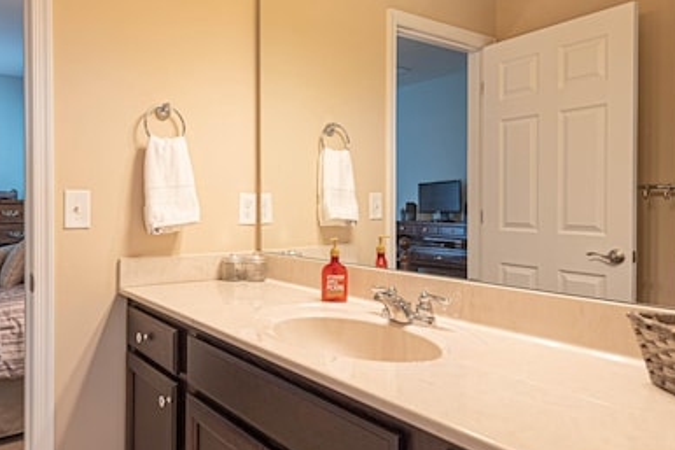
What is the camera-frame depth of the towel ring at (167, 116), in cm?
185.3
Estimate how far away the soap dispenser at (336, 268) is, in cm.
160.0
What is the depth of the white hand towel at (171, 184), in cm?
179.8
